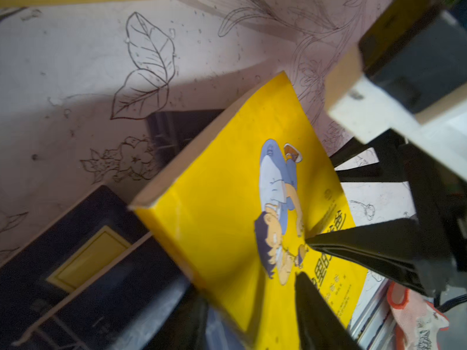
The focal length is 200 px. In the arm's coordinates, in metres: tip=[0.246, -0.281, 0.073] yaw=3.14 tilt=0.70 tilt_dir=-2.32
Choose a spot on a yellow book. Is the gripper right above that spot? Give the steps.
Yellow book: at (248, 192)
Where the gripper would land: (246, 280)
Gap right in the image ≈ 0.006 m
Gap up in the image ≈ 0.040 m
Image right, in the arm's axes = (cos(yaw), sin(yaw)) = (cos(3.14), sin(3.14)) = (-1.000, 0.002)
Image up, in the arm's axes = (-sin(yaw), cos(yaw)) = (-0.002, -1.000)
Move = gap right × image right + gap up × image up = 0.006 × (-1.000, 0.002) + 0.040 × (-0.002, -1.000) = (-0.006, -0.040) m
Goal = tip + move = (0.246, -0.281) + (-0.006, -0.040) = (0.240, -0.321) m
Length of the move = √((-0.006)² + (-0.040)²) = 0.040 m
Lined up (within 0.02 m)? 0.040 ≥ 0.02, so no
